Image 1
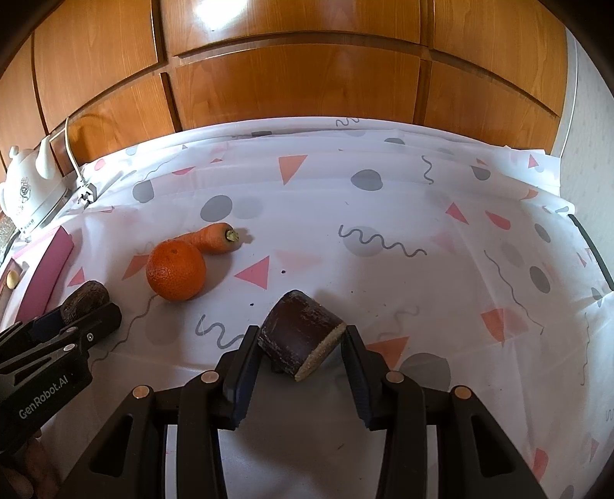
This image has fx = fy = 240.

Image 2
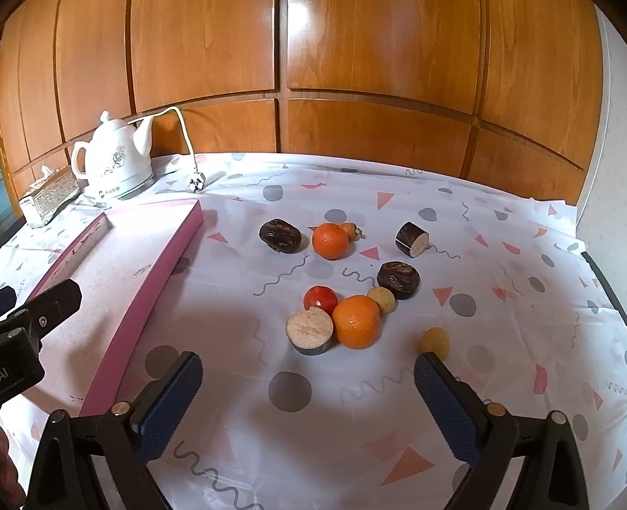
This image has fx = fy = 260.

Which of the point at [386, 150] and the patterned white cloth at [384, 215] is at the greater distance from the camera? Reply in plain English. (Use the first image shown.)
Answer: Between the point at [386, 150] and the patterned white cloth at [384, 215], the one lying at greater depth is the point at [386, 150].
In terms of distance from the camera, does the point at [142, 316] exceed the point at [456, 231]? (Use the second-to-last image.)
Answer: no
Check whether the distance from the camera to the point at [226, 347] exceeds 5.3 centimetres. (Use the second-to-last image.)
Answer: yes
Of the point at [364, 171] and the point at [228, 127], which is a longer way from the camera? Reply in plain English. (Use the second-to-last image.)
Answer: Of the point at [364, 171] and the point at [228, 127], the camera is farther from the point at [228, 127].
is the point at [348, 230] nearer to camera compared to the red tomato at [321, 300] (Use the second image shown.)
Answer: no
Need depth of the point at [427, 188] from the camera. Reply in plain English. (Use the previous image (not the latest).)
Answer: The camera depth at the point at [427, 188] is 20.9 centimetres.
